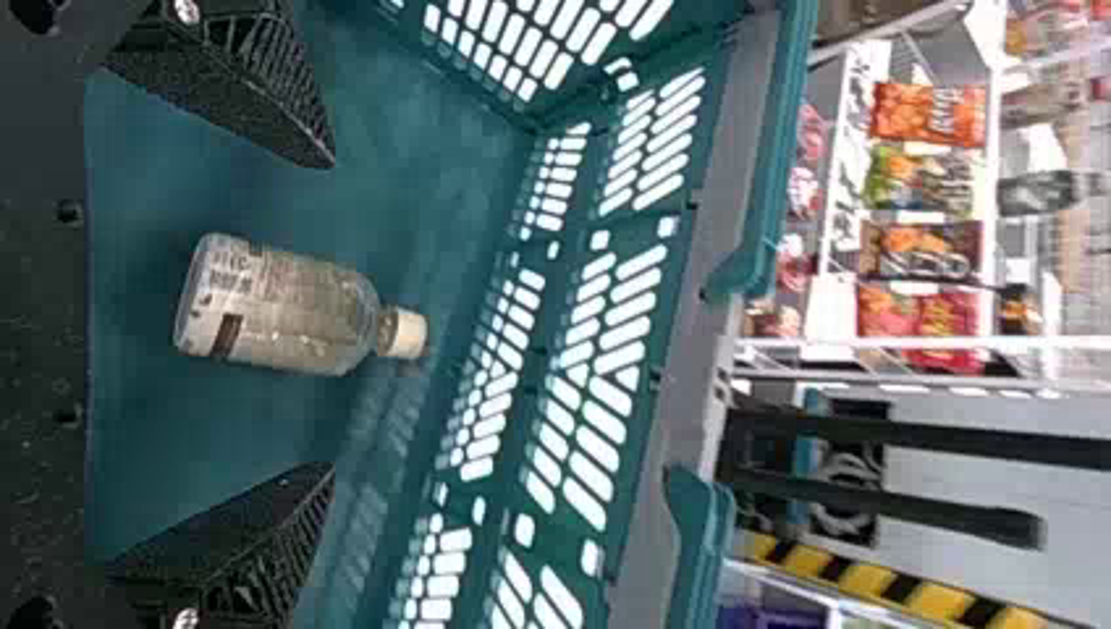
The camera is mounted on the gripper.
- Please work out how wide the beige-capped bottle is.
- approx. 6.1 cm
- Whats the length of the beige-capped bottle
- approx. 13.9 cm
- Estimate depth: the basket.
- approx. 30.6 cm
